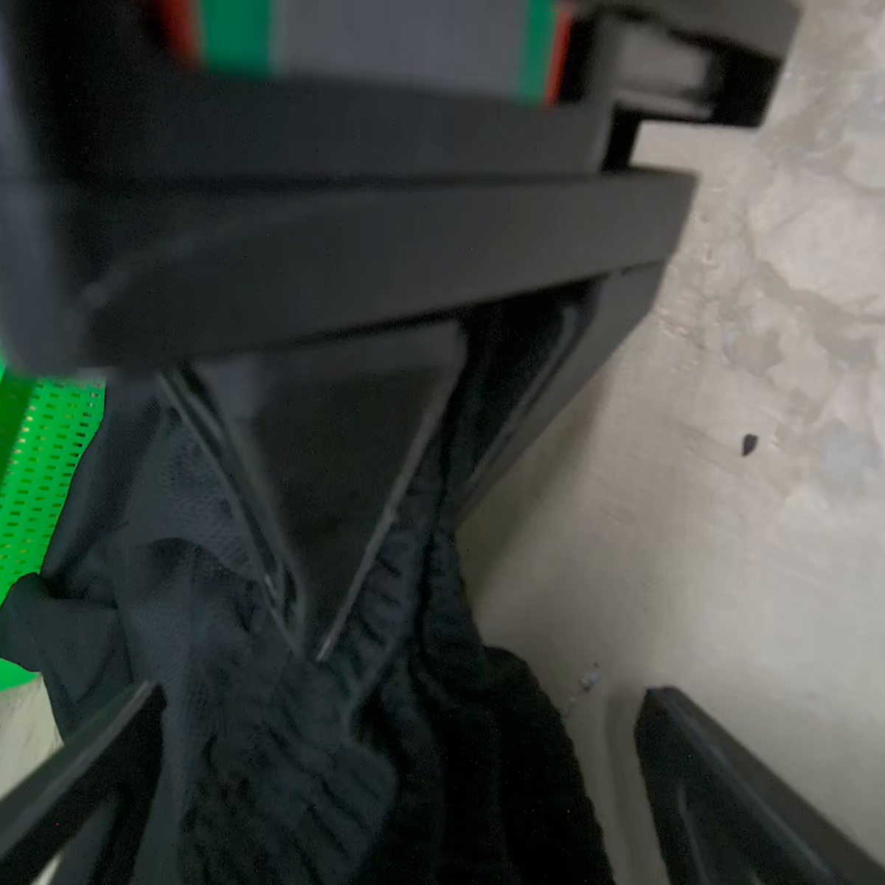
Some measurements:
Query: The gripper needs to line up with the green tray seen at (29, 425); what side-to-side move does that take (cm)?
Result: 24.6 to the left
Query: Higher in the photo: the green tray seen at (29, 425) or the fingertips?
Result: the green tray seen at (29, 425)
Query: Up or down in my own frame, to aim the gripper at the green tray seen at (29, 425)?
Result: down
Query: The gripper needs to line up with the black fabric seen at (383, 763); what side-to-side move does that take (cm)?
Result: 0.5 to the left
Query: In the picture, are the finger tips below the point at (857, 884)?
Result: no
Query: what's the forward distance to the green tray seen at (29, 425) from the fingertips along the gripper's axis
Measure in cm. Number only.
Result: 22.1
